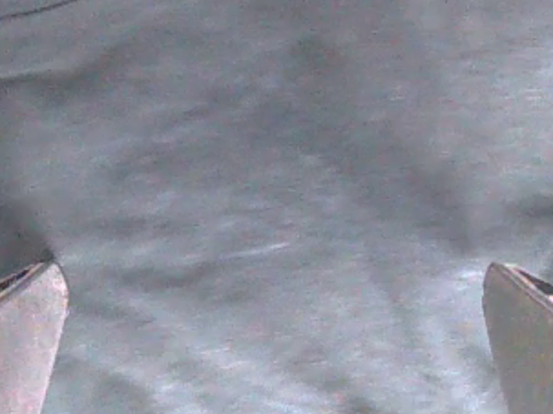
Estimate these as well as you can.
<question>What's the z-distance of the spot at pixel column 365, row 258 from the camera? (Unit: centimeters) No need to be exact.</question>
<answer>About 17 cm.</answer>
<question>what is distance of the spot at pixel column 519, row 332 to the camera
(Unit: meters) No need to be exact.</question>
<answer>About 0.13 m from the camera.</answer>
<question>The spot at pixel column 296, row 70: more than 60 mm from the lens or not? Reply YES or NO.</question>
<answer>YES</answer>
